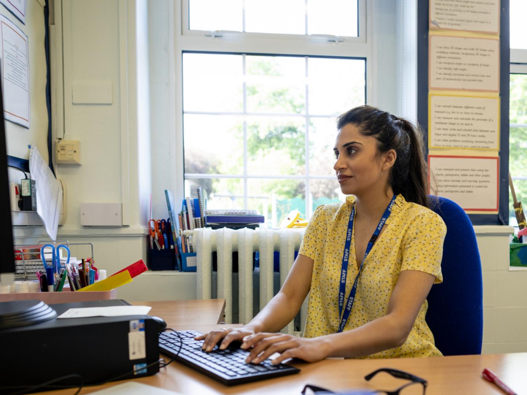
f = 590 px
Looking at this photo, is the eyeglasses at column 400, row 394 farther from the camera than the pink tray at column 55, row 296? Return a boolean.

False

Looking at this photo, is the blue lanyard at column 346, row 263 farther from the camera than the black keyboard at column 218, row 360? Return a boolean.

True

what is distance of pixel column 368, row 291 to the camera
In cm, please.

Close to 159 centimeters.

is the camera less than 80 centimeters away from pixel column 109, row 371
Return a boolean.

False

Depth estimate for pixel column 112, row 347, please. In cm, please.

99 centimeters.

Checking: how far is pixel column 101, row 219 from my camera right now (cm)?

Pixel column 101, row 219 sits about 229 centimeters away.

